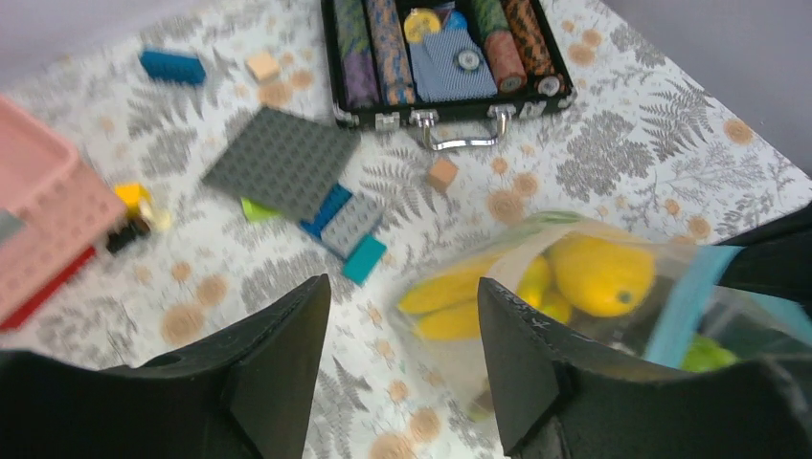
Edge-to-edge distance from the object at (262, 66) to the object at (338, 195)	7 inches
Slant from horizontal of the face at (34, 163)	14 deg
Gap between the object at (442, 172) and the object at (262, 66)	9 inches
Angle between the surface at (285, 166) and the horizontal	12 deg
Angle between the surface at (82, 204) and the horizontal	88 deg
